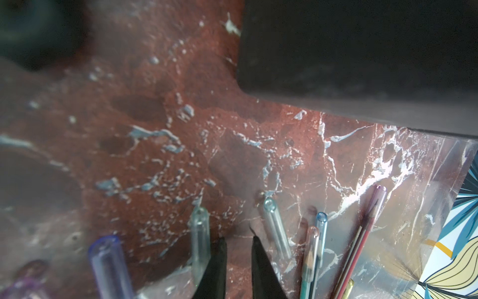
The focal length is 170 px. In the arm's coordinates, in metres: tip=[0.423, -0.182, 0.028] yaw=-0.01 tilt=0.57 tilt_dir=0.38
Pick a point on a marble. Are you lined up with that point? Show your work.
Marble: at (137, 136)
Going straight down, the gripper lands at: (233, 236)
Offset right in the image ≈ -0.042 m
Offset up in the image ≈ 0.061 m
Image right, in the arm's axes = (cos(yaw), sin(yaw)) = (cos(-0.01), sin(-0.01)) = (1.000, -0.010)
Image up, in the arm's axes = (-sin(yaw), cos(yaw)) = (0.010, 1.000)
Move = offset right × image right + offset up × image up = -0.042 × (1.000, -0.010) + 0.061 × (0.010, 1.000) = (-0.041, 0.061) m
New position = tip + move = (0.423, -0.182) + (-0.041, 0.061) = (0.382, -0.121) m
Distance to move = √((-0.041)² + 0.061²) = 0.073 m
Lined up (within 0.02 m)? 0.073 ≥ 0.02, so no
